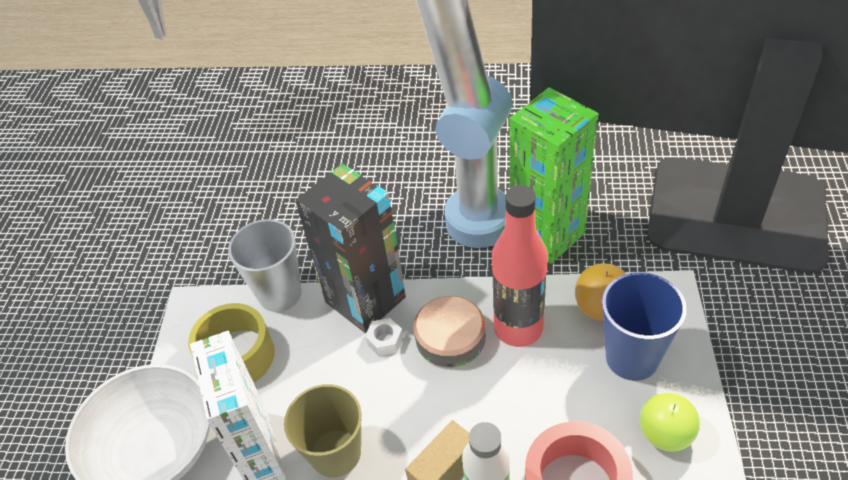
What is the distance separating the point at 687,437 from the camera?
814 mm

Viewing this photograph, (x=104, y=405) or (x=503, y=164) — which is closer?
(x=104, y=405)

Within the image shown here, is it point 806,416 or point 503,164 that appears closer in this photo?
point 806,416

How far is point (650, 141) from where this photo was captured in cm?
116.0

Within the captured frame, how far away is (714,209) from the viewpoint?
1053mm

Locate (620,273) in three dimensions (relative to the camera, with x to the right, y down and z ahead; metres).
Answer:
(0.231, 0.039, 0.934)

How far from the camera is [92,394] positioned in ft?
2.932

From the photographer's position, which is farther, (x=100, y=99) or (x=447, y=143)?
(x=100, y=99)

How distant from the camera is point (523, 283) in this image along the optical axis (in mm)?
853

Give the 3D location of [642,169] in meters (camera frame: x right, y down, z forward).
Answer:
(0.309, -0.100, 1.125)

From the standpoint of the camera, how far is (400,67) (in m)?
1.321

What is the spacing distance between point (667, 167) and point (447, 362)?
437 mm

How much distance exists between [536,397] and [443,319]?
0.140 m

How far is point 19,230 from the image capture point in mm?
1147

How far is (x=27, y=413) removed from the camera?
0.948m

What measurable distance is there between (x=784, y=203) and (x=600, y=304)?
32.5cm

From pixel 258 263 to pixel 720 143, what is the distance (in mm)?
673
